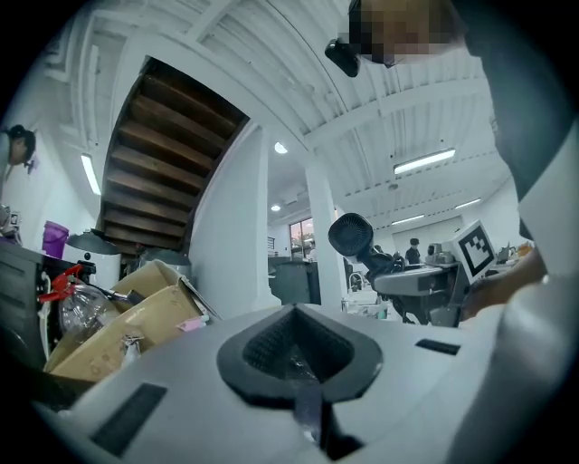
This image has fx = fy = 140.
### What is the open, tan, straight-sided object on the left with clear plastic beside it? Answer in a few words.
An open cardboard box

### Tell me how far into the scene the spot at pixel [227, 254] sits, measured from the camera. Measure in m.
around 1.05m

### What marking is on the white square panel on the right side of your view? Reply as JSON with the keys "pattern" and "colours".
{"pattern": "blocky square marker, like a fiducial tag", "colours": ["black", "white"]}

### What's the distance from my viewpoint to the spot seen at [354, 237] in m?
around 0.20m

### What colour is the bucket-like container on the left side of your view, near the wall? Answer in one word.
Purple

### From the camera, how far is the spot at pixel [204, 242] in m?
around 1.48m

